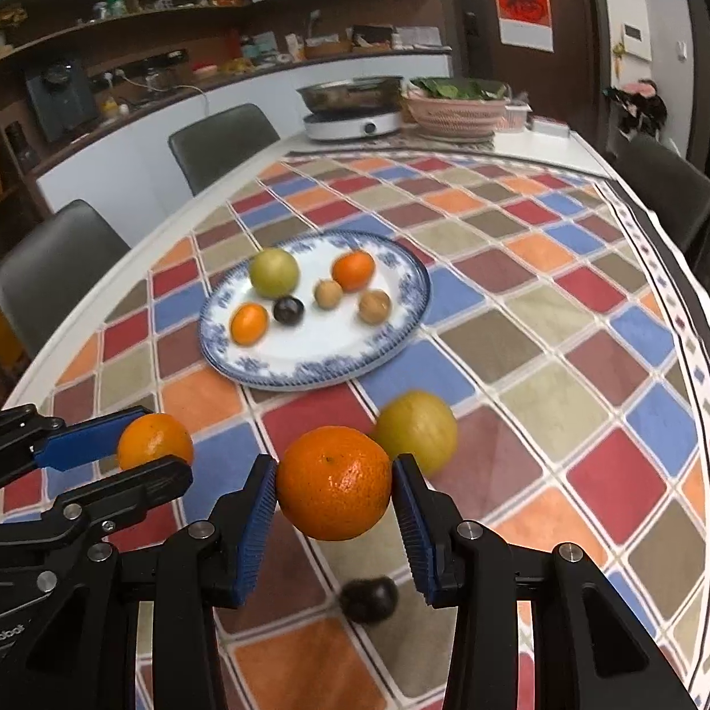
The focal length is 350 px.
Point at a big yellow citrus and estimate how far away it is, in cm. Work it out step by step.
Location: (417, 431)
Edges: (380, 410), (456, 448)
Apparent size = √((456 − 380)² + (448 − 410)²) = 85 px
Actual size ≈ 4.8 cm
Depth = focal length × actual size ÷ apparent size = 350 × 4.8 ÷ 85 = 19.8 cm
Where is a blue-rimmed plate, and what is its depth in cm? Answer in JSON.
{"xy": [415, 312], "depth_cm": 27.8}
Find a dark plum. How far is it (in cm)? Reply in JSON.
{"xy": [369, 599], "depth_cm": 14.6}
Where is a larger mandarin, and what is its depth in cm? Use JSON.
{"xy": [333, 482], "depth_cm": 10.3}
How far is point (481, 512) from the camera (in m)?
0.184
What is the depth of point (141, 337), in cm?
35.1
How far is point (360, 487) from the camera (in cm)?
10.3
